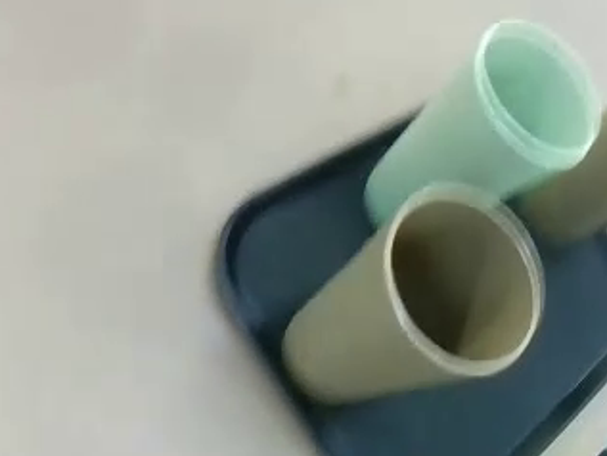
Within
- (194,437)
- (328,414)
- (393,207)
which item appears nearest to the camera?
(194,437)

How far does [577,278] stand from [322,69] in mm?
274

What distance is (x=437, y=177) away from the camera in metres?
0.422

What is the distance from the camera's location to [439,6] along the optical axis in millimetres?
607

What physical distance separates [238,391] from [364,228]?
0.150 m

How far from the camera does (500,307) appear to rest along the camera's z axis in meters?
0.351

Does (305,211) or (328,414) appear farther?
(305,211)

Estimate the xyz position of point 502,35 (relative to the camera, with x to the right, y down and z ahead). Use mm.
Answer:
(113, -112, 378)

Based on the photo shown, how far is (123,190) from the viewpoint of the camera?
1.433 ft

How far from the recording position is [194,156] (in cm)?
46.4

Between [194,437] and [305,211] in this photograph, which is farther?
[305,211]

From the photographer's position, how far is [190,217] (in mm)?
448

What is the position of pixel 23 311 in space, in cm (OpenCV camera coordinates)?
(-16.6, 4.6, 38.6)

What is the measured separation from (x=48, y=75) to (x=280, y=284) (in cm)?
21.3

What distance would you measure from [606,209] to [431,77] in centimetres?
18.3

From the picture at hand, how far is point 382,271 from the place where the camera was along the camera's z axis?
302mm

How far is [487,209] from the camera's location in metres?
0.334

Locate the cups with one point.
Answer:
(422, 301)
